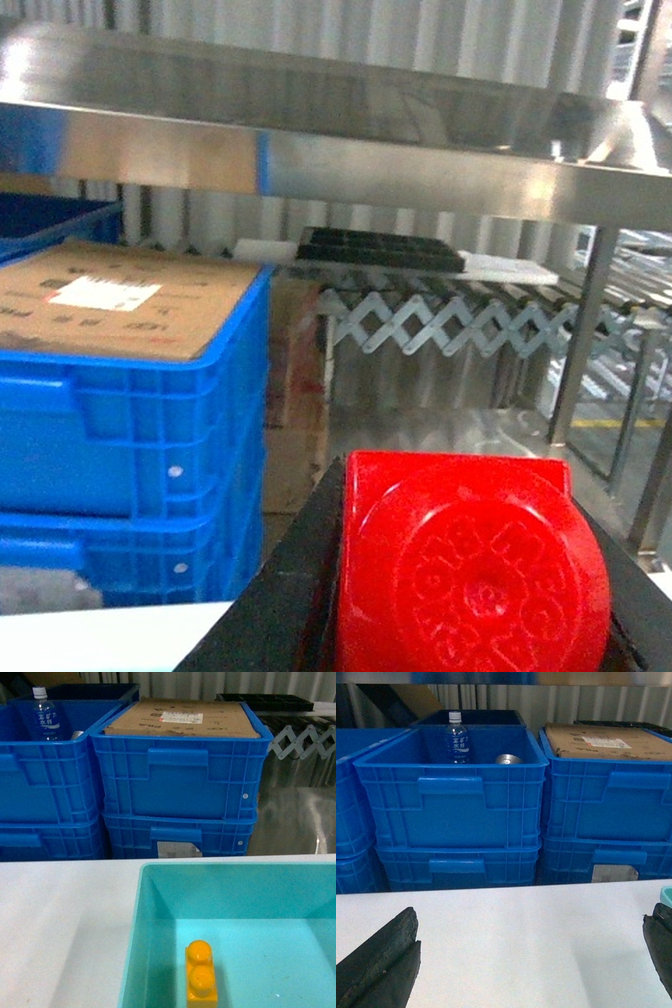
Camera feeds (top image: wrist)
distance between the red block seen at 469,565 and pixel 587,590	0.014 meters
the red block seen at 469,565 distance from lens	0.061 meters
pixel 294,452 observed depth	0.981 meters
spatial distance pixel 294,452 to pixel 445,553	0.941 meters
pixel 140,573 observed depth	0.536 meters
pixel 42,398 depth	0.464 meters
pixel 587,590 distance from lens	0.060 meters
